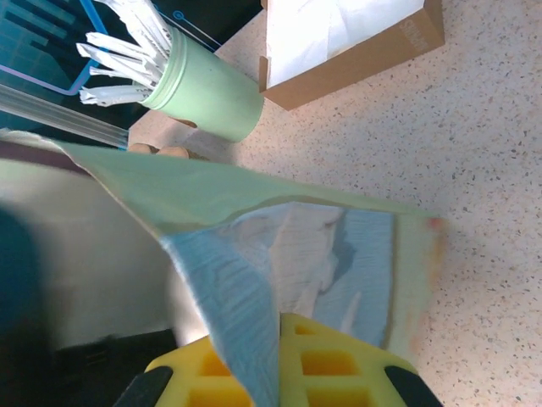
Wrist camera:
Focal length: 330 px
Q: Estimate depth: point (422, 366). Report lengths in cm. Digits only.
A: 28.3
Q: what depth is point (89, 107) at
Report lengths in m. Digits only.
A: 0.807
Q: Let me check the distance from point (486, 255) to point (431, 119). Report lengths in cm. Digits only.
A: 13.6
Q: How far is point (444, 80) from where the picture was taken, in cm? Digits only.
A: 31.9
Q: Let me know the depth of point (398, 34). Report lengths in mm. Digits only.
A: 314
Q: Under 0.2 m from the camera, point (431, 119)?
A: no
